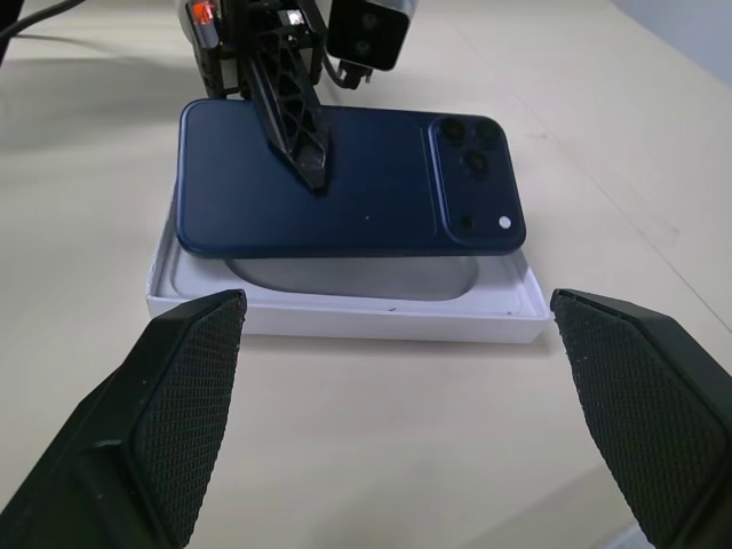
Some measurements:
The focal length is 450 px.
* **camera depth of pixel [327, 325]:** 18.6 cm
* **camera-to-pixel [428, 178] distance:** 20.8 cm
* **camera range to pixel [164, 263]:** 19.3 cm
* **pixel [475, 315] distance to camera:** 19.3 cm
